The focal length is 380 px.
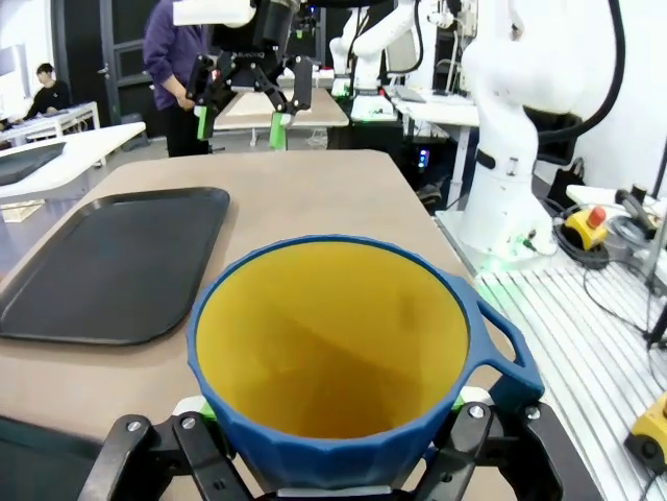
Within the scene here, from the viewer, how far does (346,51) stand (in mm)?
2150

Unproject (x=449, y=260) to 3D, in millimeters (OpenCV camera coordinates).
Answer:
(137, 3, 428)

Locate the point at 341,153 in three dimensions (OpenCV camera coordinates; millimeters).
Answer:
(18, -214, 760)

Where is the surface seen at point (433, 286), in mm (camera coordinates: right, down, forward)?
(32, 9, 117)

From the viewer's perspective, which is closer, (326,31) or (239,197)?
(239,197)

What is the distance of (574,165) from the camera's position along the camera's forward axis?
2.880 m

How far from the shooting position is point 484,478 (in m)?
0.204

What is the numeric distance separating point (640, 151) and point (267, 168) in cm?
300.8

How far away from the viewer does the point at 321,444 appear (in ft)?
0.233

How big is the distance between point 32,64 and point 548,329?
578.9cm

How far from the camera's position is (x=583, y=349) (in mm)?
484

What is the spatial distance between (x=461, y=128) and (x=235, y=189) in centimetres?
145.5

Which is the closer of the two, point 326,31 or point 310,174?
point 310,174

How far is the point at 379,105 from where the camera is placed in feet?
5.458

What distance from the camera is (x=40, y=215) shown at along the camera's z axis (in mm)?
2582

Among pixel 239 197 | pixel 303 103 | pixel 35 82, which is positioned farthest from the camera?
pixel 35 82

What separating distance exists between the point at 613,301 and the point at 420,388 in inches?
27.02

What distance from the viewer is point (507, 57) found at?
0.528 metres

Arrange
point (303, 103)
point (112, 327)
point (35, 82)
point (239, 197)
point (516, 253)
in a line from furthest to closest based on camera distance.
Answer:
point (35, 82) > point (516, 253) > point (239, 197) > point (303, 103) > point (112, 327)

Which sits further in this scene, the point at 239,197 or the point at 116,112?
the point at 116,112

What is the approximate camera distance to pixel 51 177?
73.0cm

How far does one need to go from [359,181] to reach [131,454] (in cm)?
59.2

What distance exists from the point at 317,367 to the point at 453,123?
1.715 m
